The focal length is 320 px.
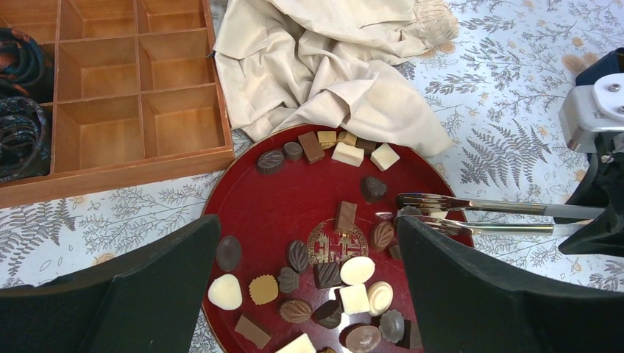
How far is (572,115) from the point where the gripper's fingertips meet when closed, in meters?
0.190

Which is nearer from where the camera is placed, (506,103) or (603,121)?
(603,121)

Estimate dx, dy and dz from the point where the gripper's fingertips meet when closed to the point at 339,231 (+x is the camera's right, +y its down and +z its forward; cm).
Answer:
(3.1, 3.9, 20.8)

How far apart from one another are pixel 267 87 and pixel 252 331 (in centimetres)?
27.4

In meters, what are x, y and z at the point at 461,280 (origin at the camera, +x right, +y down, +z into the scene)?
(0.041, 0.028, 0.087)

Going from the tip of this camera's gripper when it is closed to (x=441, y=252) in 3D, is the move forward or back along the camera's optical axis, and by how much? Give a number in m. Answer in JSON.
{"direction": "back", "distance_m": 0.050}

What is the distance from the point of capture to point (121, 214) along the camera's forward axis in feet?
1.126

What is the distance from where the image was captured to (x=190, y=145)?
37.6 centimetres

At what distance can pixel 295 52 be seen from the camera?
0.413m

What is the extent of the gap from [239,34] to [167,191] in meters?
0.199

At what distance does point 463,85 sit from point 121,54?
46.9 cm

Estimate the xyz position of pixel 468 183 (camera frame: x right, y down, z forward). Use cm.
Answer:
(20.1, 0.5, 41.1)

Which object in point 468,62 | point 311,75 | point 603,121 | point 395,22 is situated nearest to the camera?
point 603,121

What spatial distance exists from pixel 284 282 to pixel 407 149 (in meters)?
0.212

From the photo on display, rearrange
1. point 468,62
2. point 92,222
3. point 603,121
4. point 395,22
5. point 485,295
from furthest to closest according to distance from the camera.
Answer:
point 468,62 → point 395,22 → point 92,222 → point 603,121 → point 485,295

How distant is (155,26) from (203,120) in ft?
0.556

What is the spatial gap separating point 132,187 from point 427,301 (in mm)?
347

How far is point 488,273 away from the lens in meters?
0.080

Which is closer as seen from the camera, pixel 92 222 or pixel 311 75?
pixel 92 222

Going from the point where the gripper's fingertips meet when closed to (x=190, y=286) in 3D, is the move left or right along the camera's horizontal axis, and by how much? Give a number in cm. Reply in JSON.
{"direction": "left", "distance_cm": 4.2}

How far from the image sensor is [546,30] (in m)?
0.537

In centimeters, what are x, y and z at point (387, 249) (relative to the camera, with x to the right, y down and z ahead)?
(8.3, 7.9, 35.8)

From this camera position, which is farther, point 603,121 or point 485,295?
point 603,121

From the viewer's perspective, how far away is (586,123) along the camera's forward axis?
0.627 ft

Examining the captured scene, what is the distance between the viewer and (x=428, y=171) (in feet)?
1.260

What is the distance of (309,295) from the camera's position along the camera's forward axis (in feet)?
1.081

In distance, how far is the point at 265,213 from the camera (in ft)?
1.174
